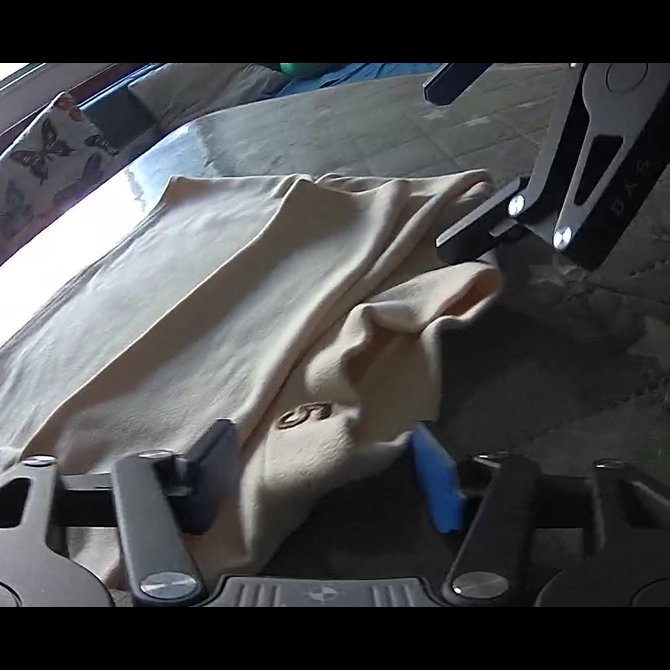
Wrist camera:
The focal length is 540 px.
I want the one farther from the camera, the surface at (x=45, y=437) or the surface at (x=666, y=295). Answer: the surface at (x=45, y=437)
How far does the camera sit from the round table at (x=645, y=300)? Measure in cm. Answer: 17.9 cm
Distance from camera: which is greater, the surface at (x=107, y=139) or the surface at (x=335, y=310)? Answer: the surface at (x=107, y=139)
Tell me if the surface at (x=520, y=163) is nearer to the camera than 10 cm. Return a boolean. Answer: false
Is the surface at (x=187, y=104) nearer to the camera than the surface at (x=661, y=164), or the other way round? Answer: the surface at (x=661, y=164)
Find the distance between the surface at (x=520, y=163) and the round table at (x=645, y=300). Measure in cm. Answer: 13.6 cm
